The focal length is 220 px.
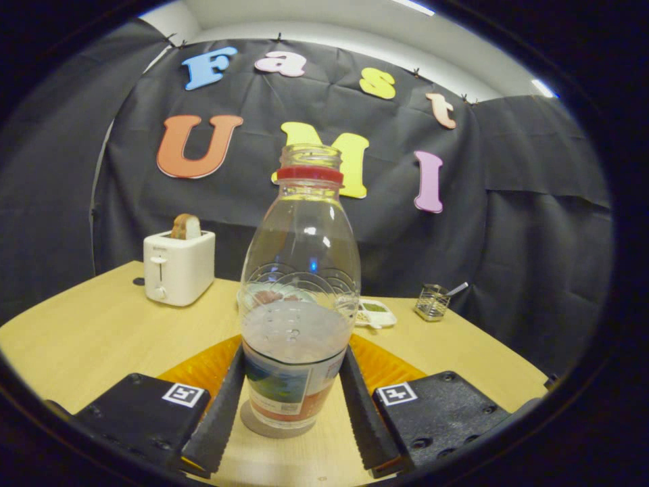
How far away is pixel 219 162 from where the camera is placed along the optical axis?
2.097 ft

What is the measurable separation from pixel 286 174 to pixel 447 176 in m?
1.054

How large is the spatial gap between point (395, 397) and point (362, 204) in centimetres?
76.6

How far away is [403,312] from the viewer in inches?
21.93

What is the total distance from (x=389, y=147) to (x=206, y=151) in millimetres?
713

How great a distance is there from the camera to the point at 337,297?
0.100 metres

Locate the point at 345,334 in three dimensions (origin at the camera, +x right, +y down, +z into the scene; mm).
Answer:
(12, 53, 104)

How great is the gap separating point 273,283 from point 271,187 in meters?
0.655

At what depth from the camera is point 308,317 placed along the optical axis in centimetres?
9.4

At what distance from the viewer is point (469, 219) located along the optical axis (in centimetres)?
94.0

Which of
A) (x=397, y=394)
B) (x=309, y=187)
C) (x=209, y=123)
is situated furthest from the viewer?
(x=209, y=123)

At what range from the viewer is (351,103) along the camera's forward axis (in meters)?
0.779

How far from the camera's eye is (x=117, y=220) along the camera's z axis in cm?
53.8

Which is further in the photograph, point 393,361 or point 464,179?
point 464,179

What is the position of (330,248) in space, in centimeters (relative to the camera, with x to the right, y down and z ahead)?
(0.3, 0.3, 10.0)

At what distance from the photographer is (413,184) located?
844 mm

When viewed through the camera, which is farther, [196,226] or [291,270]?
[196,226]
